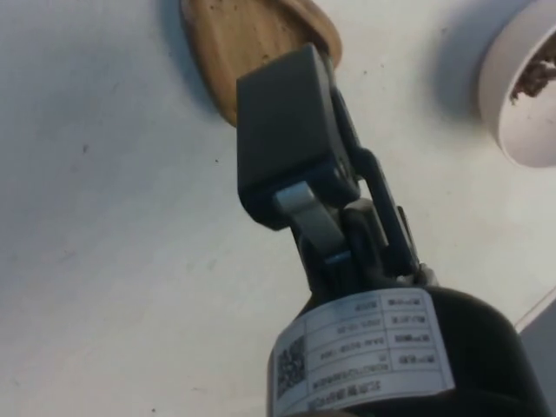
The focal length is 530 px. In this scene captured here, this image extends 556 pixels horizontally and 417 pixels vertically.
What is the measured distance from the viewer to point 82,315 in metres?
0.383

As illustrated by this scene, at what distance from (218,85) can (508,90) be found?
0.160m

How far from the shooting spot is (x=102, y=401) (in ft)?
1.492

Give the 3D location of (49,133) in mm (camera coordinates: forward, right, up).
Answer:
(288, -124, 46)

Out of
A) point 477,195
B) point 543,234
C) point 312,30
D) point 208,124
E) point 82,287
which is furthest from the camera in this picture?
point 543,234

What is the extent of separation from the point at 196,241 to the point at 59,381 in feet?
0.554

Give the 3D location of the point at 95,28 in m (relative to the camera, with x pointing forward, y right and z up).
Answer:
(0.261, -0.090, 0.093)

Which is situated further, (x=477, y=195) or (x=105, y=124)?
(x=477, y=195)

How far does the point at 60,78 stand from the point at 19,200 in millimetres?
81

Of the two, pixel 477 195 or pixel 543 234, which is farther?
pixel 543 234

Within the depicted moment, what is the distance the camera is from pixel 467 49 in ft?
1.105

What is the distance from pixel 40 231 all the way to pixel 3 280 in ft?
0.152

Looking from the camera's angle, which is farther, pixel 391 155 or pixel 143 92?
pixel 391 155

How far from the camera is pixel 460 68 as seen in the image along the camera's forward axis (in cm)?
34.4

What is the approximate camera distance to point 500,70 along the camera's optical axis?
306 millimetres

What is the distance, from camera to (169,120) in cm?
30.5

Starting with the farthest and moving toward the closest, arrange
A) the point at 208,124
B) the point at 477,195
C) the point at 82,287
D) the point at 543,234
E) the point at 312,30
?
the point at 543,234 → the point at 477,195 → the point at 82,287 → the point at 208,124 → the point at 312,30

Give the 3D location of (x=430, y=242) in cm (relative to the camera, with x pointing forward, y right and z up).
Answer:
(45.6, 13.0, -2.2)

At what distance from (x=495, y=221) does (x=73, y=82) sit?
0.358 metres

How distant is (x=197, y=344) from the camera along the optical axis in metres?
0.446

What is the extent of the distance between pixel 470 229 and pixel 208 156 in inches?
9.93

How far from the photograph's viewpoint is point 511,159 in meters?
0.332

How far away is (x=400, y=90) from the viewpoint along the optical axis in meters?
0.341
